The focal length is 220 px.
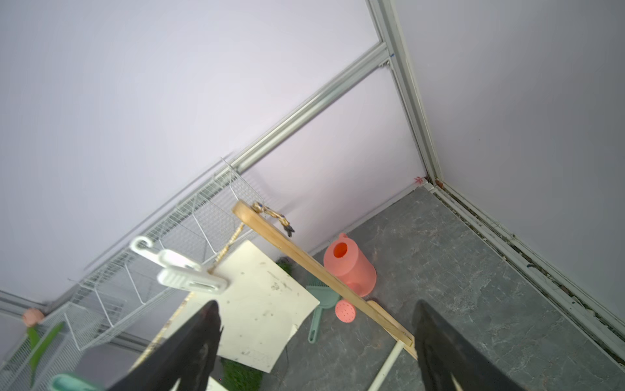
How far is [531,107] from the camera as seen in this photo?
0.923 ft

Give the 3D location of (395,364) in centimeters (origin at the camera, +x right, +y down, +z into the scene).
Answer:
(16.3, 32.5, 43.8)

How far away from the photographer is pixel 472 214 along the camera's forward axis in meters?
0.542

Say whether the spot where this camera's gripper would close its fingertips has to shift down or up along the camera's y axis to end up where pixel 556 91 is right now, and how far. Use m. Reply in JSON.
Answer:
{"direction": "up", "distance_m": 0.154}

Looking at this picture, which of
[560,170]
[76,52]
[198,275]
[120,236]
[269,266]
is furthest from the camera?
[120,236]

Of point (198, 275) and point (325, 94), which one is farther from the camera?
point (325, 94)

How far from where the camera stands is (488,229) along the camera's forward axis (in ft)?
1.648

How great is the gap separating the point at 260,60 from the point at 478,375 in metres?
0.493

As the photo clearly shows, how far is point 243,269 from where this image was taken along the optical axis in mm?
207

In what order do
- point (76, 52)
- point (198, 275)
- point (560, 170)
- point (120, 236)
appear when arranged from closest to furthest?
1. point (198, 275)
2. point (560, 170)
3. point (76, 52)
4. point (120, 236)

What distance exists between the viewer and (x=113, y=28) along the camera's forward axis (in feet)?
1.223

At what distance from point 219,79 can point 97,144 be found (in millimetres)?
291

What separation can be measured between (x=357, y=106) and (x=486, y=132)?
0.257 metres

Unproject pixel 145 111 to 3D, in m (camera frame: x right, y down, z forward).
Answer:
(-0.341, -0.149, 0.443)

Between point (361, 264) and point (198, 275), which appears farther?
point (361, 264)

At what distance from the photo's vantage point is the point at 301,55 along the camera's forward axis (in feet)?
1.446

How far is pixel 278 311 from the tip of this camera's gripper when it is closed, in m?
0.177

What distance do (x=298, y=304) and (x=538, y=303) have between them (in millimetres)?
436

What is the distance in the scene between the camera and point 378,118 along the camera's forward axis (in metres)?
0.544

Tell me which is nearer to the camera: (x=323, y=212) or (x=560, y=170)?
(x=560, y=170)

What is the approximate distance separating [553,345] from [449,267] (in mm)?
181

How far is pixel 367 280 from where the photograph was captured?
531 millimetres

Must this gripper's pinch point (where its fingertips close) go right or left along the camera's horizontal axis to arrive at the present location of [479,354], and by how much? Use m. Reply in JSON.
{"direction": "right", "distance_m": 0.051}

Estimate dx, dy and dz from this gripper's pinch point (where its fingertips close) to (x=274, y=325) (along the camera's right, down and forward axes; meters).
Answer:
(-0.046, 0.094, 0.155)

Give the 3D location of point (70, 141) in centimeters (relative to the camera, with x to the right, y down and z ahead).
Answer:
(-50.1, -9.2, 44.8)

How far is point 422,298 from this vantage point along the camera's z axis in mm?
486

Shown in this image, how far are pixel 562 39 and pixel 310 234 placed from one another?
61.0cm
